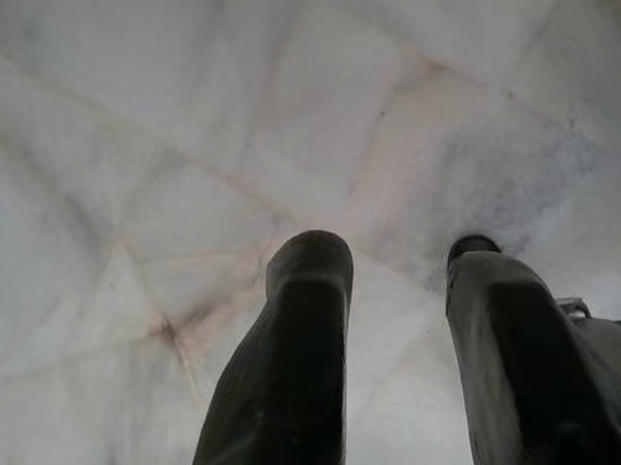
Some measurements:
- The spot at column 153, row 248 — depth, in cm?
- That's 72.3 centimeters.
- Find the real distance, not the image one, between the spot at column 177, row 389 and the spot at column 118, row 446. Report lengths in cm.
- Straight line: 12.6 centimeters.
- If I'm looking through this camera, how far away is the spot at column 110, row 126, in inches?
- Roughly 28.5 inches from the viewpoint.
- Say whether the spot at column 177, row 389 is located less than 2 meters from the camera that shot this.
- yes
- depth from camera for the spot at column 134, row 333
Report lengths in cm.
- Approximately 74.0 centimeters.
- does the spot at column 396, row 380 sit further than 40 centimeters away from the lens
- yes
